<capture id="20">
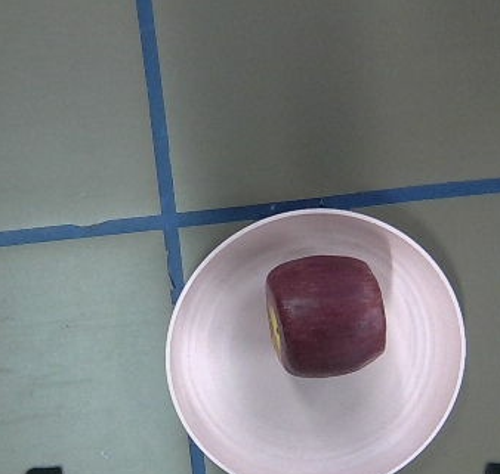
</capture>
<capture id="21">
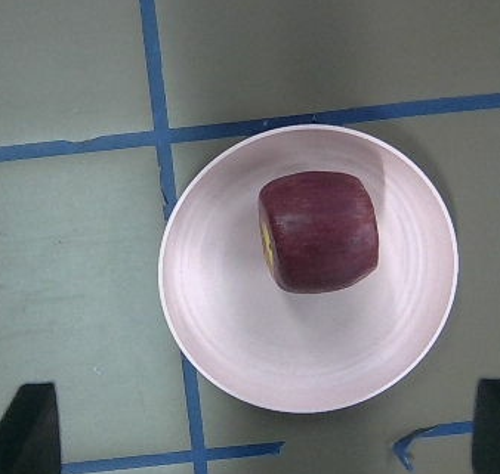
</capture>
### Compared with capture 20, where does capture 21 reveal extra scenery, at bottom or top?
bottom

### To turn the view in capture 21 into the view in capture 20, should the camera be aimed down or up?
up

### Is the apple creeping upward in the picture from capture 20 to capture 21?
yes

